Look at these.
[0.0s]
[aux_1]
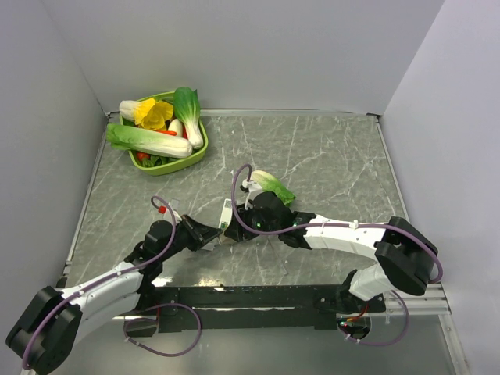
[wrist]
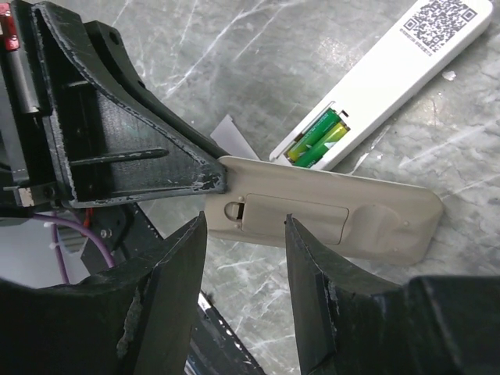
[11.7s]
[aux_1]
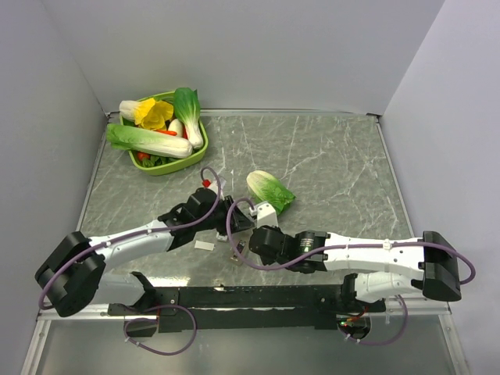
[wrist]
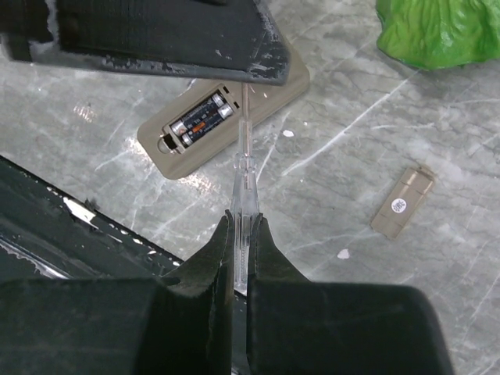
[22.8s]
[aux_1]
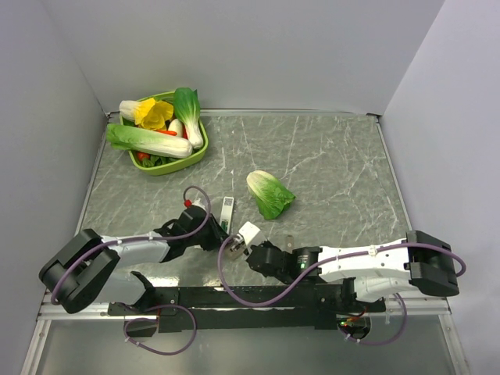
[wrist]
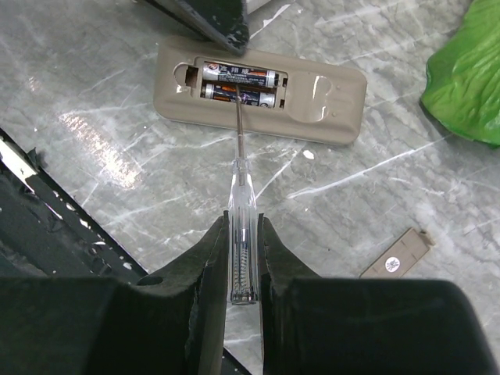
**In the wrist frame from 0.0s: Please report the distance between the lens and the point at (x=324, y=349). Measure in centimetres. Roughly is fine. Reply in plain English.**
It's 7cm away.

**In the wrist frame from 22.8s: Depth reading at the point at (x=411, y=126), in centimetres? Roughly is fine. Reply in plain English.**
The depth is 22cm.

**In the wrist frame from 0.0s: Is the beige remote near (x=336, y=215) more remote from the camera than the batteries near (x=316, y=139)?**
Nope.

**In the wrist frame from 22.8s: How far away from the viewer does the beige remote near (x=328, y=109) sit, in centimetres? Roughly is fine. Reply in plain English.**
Depth: 19cm.

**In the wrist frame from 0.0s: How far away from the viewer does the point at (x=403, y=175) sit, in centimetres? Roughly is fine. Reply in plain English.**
Maybe 20cm.

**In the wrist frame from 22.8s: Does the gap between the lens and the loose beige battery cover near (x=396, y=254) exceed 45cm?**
Nope.

